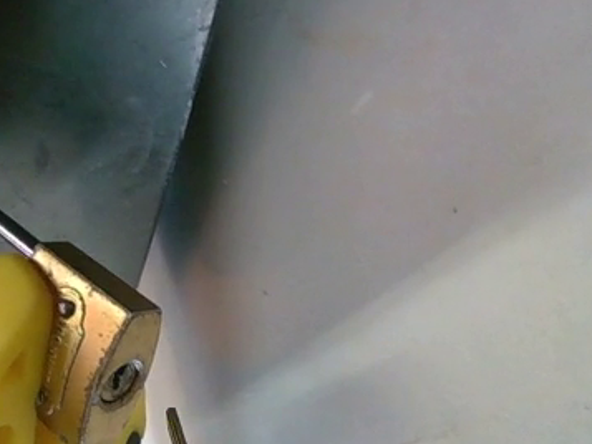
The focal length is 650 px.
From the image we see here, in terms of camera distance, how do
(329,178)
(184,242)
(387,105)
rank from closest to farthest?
(387,105) < (329,178) < (184,242)

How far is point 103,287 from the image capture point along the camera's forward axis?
10.7 centimetres

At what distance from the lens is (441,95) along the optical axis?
0.367 feet

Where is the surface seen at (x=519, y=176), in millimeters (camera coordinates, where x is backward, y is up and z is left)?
(-100, 6, -32)

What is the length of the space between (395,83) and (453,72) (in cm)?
1.5

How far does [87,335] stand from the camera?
106mm

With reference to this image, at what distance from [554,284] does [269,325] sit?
0.102 meters

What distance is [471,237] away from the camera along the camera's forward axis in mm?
110

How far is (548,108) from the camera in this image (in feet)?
0.310

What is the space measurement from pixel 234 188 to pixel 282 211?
0.097 feet

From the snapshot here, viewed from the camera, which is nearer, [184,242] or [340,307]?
[340,307]

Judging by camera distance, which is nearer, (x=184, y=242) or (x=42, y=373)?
(x=42, y=373)

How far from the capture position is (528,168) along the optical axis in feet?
0.323

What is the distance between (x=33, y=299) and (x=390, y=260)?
0.222 ft

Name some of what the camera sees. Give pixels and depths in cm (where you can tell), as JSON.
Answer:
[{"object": "key", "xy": [181, 436]}, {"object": "brass padlock", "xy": [97, 360], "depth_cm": 10.5}]

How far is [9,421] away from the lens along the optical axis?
10.1 cm

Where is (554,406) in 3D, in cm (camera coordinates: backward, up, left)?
(-10.0, -2.8, -3.8)

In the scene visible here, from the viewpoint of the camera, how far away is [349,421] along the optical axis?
15.5 centimetres
